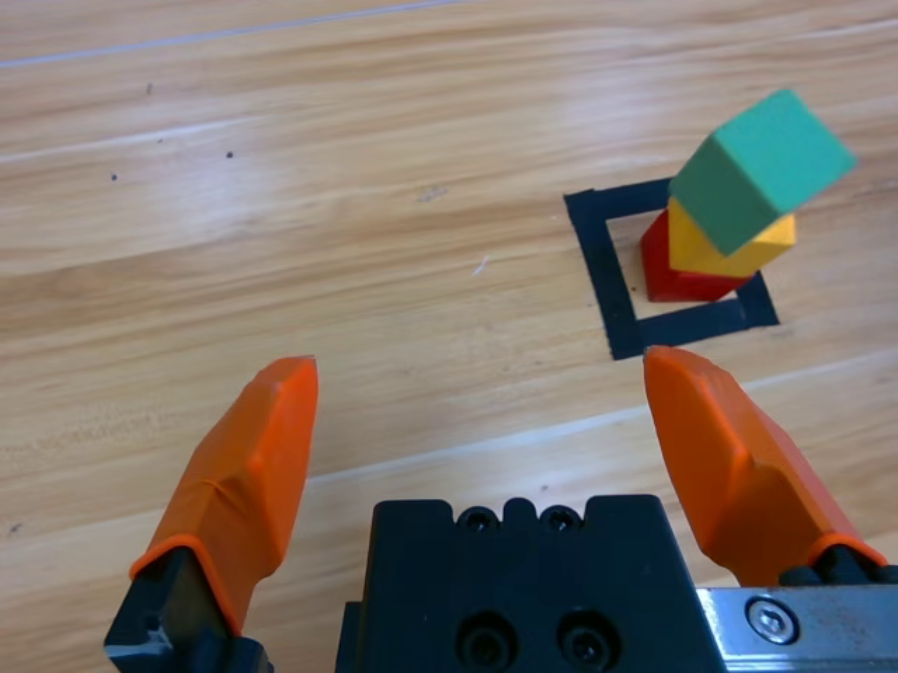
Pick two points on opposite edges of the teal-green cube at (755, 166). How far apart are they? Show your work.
Real size ≈ 4.0 cm
Edges: (726, 124), (788, 212)
Size in the image = sqrt((788 - 726)^2 + (212 - 124)^2) = 108 px
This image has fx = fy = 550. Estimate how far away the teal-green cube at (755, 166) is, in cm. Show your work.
Depth = focal length * real size / size in the image = 550 * 4.0 / 108 = 20.4 cm
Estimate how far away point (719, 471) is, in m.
0.100
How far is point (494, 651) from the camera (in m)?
0.065
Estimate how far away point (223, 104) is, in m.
0.333
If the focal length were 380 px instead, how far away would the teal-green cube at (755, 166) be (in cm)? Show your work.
Depth = focal length * real size / size in the image = 380 * 4.0 / 108 = 14.1 cm
